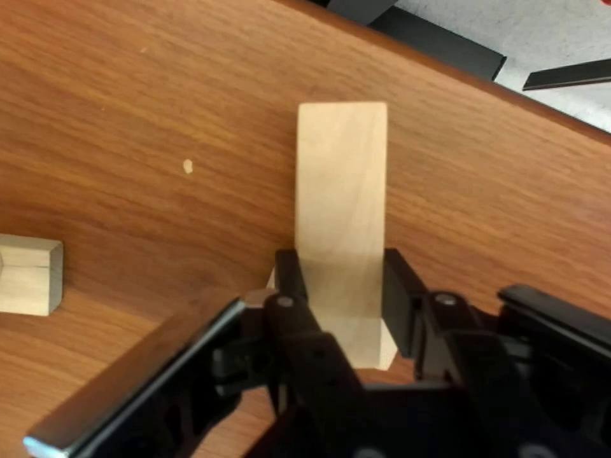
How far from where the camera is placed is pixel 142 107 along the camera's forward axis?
0.185 metres

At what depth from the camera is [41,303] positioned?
7.31 inches

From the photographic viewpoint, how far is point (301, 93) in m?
0.189

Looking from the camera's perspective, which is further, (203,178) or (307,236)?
(203,178)

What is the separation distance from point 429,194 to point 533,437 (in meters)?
0.136

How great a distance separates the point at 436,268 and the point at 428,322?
9.3 cm

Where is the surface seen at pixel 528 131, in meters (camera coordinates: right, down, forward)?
(0.091, -0.040, 0.200)

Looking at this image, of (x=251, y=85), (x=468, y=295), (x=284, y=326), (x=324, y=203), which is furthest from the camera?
(x=468, y=295)

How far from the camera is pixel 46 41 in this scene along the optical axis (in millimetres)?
176

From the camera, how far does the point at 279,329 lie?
111 mm

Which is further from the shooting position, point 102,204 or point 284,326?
point 102,204

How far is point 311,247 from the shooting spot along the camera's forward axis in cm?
16.6

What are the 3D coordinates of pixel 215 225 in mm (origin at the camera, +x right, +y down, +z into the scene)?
(-39, -2, 199)

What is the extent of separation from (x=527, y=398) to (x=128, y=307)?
0.168 meters

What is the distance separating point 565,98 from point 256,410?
3.160 ft

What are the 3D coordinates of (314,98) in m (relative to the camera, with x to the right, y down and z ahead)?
(0.003, -0.053, 0.190)

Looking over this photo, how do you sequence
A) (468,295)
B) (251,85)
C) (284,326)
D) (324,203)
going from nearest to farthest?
(284,326)
(324,203)
(251,85)
(468,295)

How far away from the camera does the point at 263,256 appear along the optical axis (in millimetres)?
204

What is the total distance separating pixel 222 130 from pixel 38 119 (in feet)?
0.247

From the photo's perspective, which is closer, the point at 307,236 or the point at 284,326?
the point at 284,326

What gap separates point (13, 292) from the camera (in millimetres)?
183

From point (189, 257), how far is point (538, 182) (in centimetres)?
15.2

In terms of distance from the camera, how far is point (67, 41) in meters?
0.177
